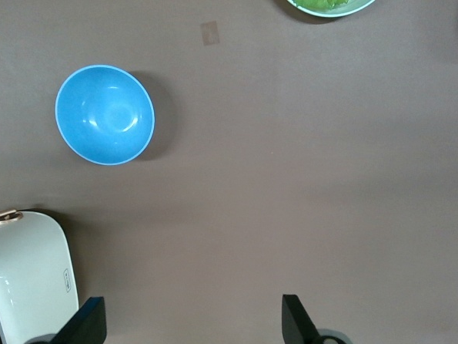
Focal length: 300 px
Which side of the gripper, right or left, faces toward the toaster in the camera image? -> left
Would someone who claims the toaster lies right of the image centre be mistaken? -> yes
